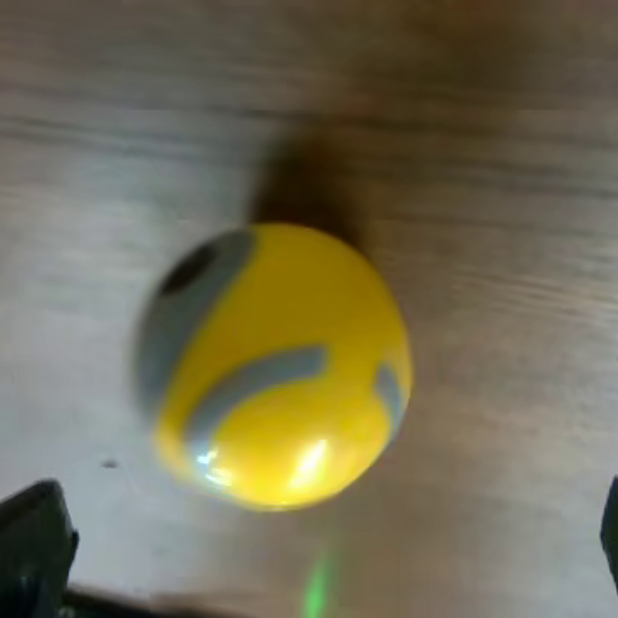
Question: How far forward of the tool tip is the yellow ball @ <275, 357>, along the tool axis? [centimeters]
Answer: About 1.2 centimetres

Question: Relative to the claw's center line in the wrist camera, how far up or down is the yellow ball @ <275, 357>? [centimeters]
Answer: 2.3 centimetres up

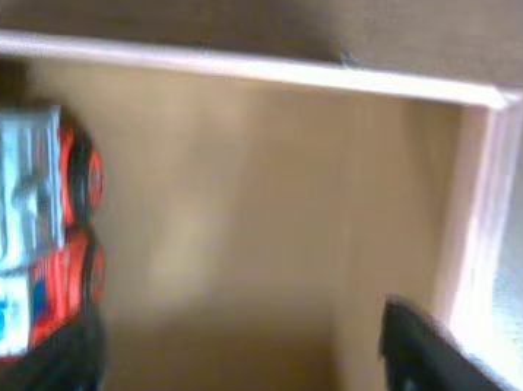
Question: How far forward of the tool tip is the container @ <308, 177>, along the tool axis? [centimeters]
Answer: About 13.0 centimetres

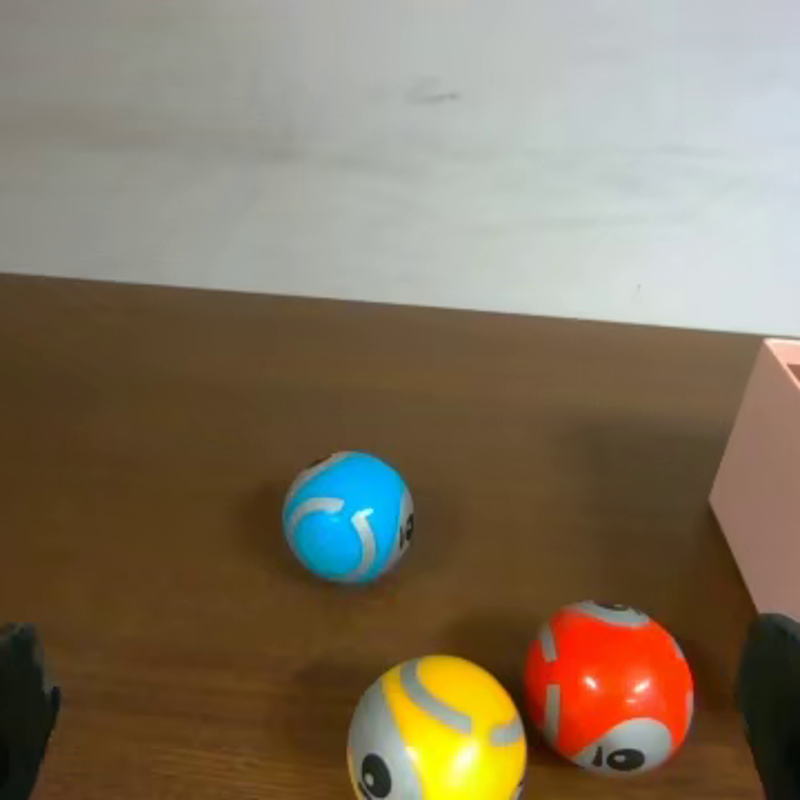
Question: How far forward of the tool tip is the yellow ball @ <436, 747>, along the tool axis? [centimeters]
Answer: About 7.9 centimetres

